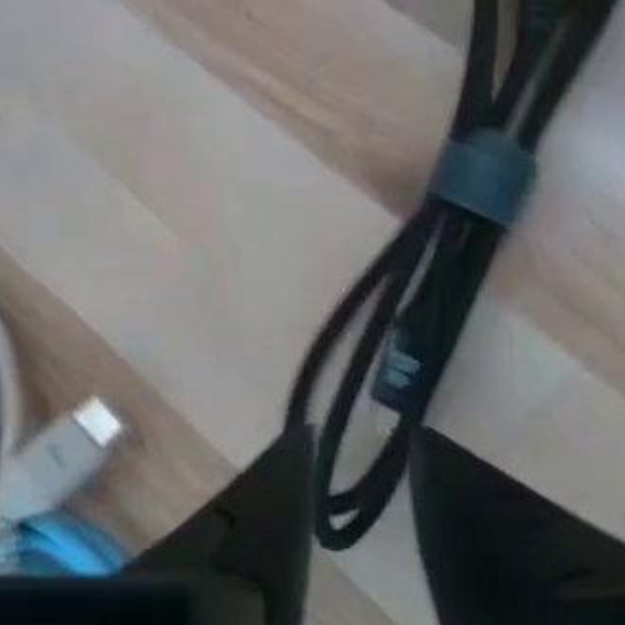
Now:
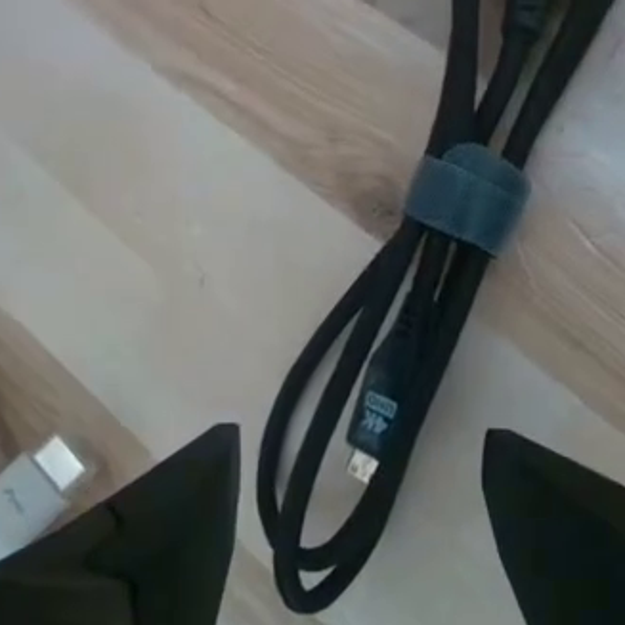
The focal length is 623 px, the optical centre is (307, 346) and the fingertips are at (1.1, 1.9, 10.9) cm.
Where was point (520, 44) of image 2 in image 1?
[532, 45]
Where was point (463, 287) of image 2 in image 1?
[478, 258]
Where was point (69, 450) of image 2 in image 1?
[107, 410]
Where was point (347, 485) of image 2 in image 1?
[370, 435]
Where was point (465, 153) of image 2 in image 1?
[484, 139]
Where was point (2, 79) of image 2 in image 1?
[48, 70]
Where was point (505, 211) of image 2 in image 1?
[518, 191]
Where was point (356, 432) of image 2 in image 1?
[380, 388]
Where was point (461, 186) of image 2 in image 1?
[480, 168]
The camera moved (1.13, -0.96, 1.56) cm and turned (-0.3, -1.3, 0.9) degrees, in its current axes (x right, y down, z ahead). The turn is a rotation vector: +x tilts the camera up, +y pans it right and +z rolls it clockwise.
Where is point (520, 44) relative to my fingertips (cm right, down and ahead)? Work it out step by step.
In image 1: (532, 45)
Lens distortion: small
With the camera's turn undone = (532, 45) rotated by (0.3, 1.3, -0.9) degrees = (544, 35)
Parallax in x = 544 − 520 = 24 px
Pixels from centre = 544 − 307 = 237 px
Depth = (focal length × move right − pixels from centre × move ahead) ÷ parallax = (623 × 1.13 − 237 × 1.56) ÷ 24 = (703.99 − 369.72) ÷ 24 = 334.27 ÷ 24 = 13.9 cm
Right of the camera = (x − centre x) × depth ÷ focal length = (520 − 307) × 13.9 ÷ 623 = 4.8 cm
Down from the camera = (y − centre y) × depth ÷ focal length = (44 − 346) × 13.9 ÷ 623 = -6.7 cm
Offset = (right, down, depth) − fingertips = (4.8, -6.7, 13.9) − (1.1, 1.9, 10.9) = (3.7, -8.6, 3.0) cm
Is that point where the fingertips would close? no
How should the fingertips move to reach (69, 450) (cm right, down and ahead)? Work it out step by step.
In image 1: (107, 410)
Lens distortion: small
With the camera's turn undone = (107, 410) rotated by (0.3, 1.3, -0.9) degrees = (124, 409)
Parallax in x = 124 − 69 = 55 px
Pixels from centre = 124 − 307 = -183 px
Depth = (focal length × move right − pixels from centre × move ahead) ÷ parallax = (623 × 1.13 − (-183) × 1.56) ÷ 55 = (703.99 − (-285.48)) ÷ 55 = 989.47 ÷ 55 = 18.0 cm
Right of the camera = (x − centre x) × depth ÷ focal length = (69 − 307) × 18.0 ÷ 623 = -6.9 cm
Down from the camera = (y − centre y) × depth ÷ focal length = (450 − 346) × 18.0 ÷ 623 = 3.0 cm
Offset = (right, down, depth) − fingertips = (-6.9, 3.0, 18.0) − (1.1, 1.9, 10.9) = (-8.0, 1.1, 7.1) cm
Is that point where the fingertips would close? no
